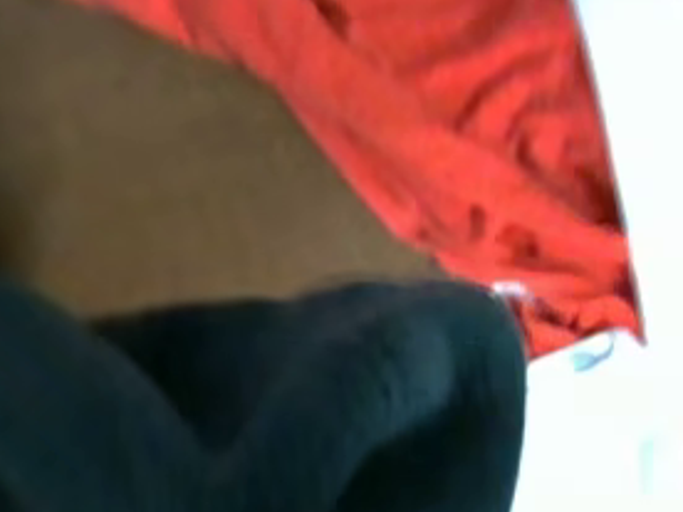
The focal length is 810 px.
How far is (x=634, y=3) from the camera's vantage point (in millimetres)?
415

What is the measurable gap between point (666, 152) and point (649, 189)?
2.1 centimetres

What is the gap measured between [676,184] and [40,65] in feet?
1.11

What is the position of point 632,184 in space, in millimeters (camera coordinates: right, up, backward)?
(134, 33, -395)

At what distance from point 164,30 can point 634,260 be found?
266 mm

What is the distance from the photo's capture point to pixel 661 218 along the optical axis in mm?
395

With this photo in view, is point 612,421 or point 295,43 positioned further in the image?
point 295,43

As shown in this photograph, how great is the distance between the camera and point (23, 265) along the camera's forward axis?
42.8cm

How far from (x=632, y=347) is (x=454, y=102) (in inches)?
5.86

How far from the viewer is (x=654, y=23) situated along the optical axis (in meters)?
0.41

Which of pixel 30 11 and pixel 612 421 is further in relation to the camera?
pixel 30 11

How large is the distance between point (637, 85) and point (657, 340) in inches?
4.80

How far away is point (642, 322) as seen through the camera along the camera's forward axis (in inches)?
15.28

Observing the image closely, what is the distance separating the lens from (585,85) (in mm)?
412

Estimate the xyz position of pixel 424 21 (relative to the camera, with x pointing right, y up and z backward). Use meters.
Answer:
(0.041, 0.121, -0.431)

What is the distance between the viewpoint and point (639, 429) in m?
0.38

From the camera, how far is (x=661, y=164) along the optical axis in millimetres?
400

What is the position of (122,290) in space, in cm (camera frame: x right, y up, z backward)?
(-11.9, -1.9, -42.6)

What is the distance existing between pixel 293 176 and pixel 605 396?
189mm

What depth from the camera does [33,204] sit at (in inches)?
17.05

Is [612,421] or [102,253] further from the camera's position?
[102,253]
